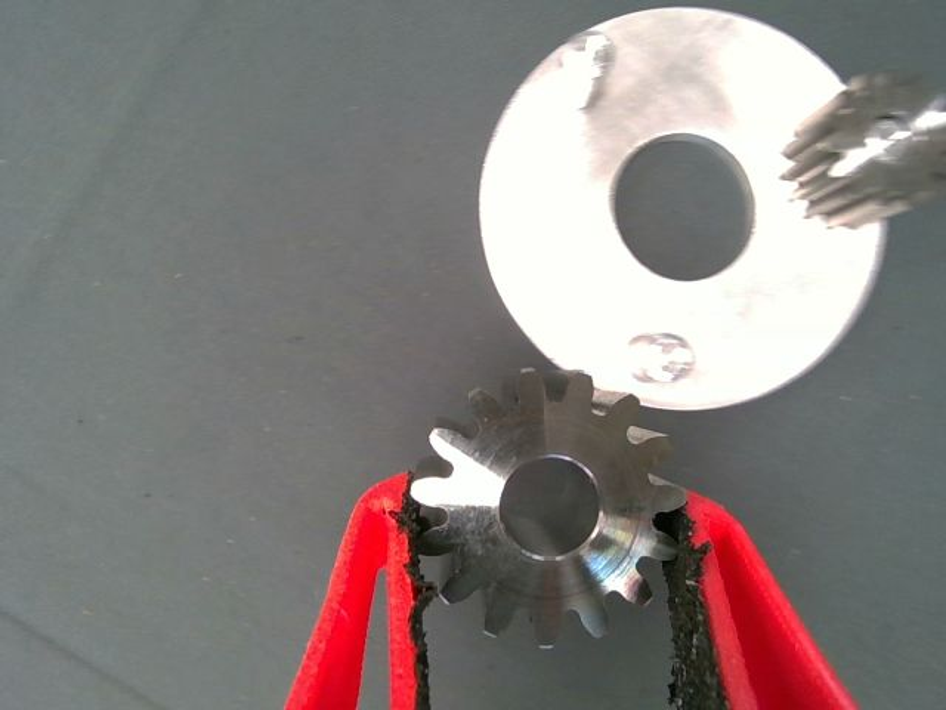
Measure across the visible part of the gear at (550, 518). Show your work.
True span ≈ 3.6 cm
Edges: (511, 402), (590, 632)
Span in the image = √((590 - 511)² + (632 - 402)²) = 243 px
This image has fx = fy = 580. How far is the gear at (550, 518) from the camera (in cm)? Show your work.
Distance = focal length × true span / span in the image = 580 × 3.6 / 243 = 8.6 cm
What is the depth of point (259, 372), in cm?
19.3
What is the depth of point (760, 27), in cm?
19.0
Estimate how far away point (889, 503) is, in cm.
19.5
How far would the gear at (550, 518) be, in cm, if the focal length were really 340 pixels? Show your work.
Distance = focal length × true span / span in the image = 340 × 3.6 / 243 = 5.0 cm
